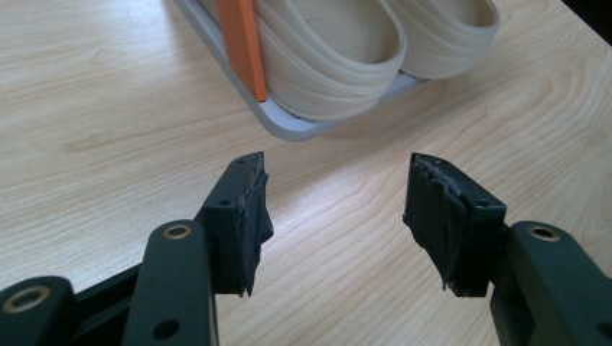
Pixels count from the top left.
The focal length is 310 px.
Prompt: Do you think the point at column 308, row 92 or the point at column 120, row 251 is closer to the camera?
Response: The point at column 120, row 251.

Prompt: Please tell me whether the point at column 70, row 277 or the point at column 228, row 52 is farther from the camera.
Response: The point at column 228, row 52.

Prompt: Which one is farther, camera-wise: the point at column 261, row 69 or the point at column 534, row 113?
Response: The point at column 534, row 113.

Prompt: Find the distance between the point at column 286, row 49 and the camera.
Response: 17.6 cm.

